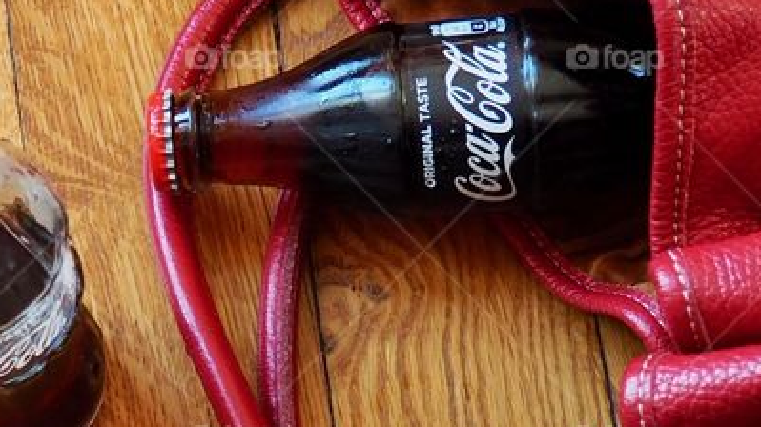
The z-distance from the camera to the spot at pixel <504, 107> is 0.60 m.
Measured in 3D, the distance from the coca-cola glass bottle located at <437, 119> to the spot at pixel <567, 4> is 0.05 m.
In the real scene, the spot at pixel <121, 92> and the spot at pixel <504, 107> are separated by 0.13 m, point to point.
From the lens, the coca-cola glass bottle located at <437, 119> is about 0.61 m away.
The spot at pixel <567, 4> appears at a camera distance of 0.62 m.
